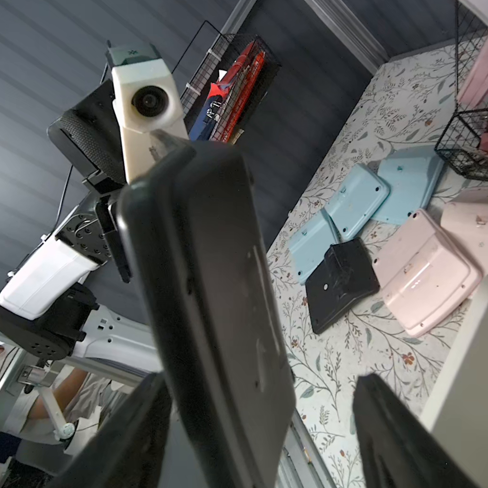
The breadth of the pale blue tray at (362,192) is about 12 centimeters.
